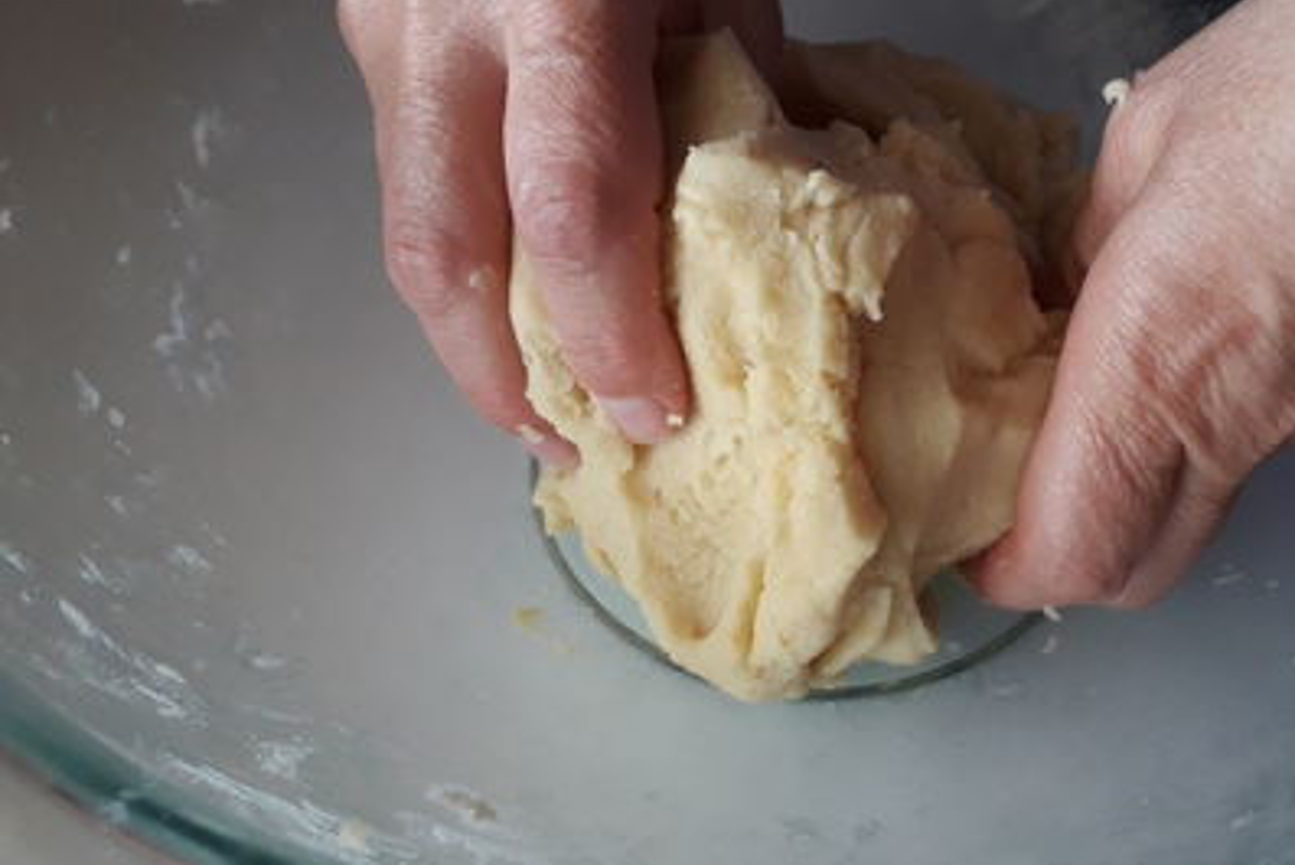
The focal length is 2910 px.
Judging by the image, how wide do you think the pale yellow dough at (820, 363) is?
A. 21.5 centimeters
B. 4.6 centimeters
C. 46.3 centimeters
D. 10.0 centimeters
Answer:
D. 10.0 centimeters
